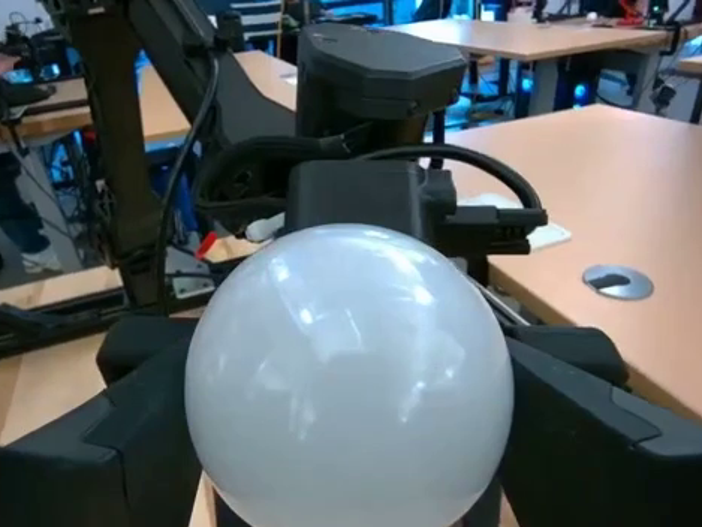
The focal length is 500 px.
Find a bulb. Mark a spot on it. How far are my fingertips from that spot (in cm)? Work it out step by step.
Where the fingertips would meet: at (358, 352), depth ≈ 10.9 cm
Bulb: at (351, 372), depth ≈ 7.3 cm
Forward = object depth − fingertip depth = 7.3 − 10.9 = -3.6 cm
Right of the fingertips ≈ -0.5 cm
Down from the fingertips ≈ -0.3 cm
Total distance = √(forward² + right² + down²) = √((-3.6)² + (-0.5)² + (-0.3)²) = 3.6 cm
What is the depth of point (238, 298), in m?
0.083
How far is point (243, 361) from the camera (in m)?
0.076
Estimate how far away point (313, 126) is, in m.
0.219
